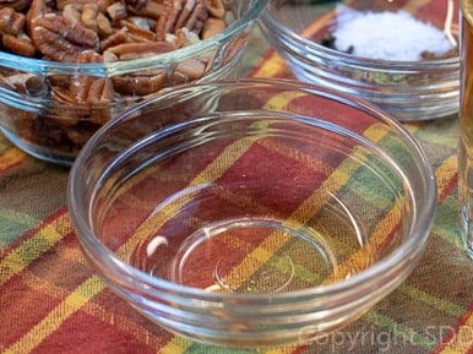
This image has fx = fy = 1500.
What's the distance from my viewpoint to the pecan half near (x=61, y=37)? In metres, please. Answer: about 0.398 m
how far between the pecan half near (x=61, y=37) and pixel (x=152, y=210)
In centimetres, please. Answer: about 5.3 cm
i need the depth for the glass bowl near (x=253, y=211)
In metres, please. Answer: about 0.392 m
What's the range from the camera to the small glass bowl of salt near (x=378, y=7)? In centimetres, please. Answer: about 47.6 cm
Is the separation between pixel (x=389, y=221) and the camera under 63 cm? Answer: yep
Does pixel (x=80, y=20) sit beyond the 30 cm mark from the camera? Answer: yep
